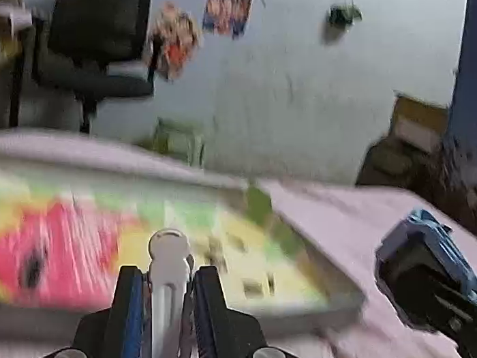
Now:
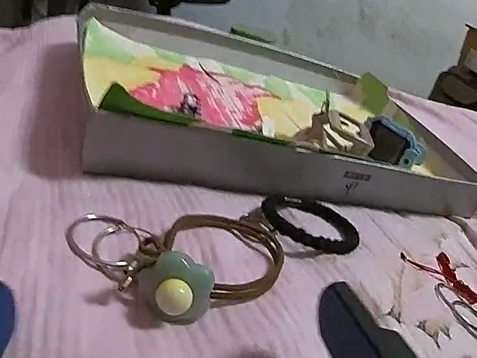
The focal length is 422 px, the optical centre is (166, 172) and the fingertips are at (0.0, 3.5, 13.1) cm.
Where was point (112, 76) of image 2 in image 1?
out of view
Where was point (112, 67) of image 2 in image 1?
out of view
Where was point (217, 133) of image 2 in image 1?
[30, 309]
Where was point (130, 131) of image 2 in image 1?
out of view
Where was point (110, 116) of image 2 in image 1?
out of view
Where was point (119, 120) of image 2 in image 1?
out of view
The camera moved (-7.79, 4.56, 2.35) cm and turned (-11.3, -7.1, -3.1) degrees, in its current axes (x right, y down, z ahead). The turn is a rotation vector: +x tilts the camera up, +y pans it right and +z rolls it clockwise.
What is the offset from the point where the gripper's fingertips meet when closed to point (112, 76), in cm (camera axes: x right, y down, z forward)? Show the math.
In image 1: out of view, so can't triangulate
Depth ≈ 32.3 cm
Right of the camera ≈ -4.3 cm
Down from the camera ≈ -7.6 cm
Offset = (right, down, depth) - fingertips = (-4.3, -7.6, 32.3) - (0.0, 3.5, 13.1) = (-4.3, -11.1, 19.2) cm
Between the fingers? no
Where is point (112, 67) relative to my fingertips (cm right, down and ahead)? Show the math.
In image 1: out of view, so can't triangulate
Depth ≈ 33.8 cm
Right of the camera ≈ -4.5 cm
Down from the camera ≈ -8.6 cm
Offset = (right, down, depth) - fingertips = (-4.5, -8.6, 33.8) - (0.0, 3.5, 13.1) = (-4.5, -12.1, 20.7) cm
Between the fingers? no
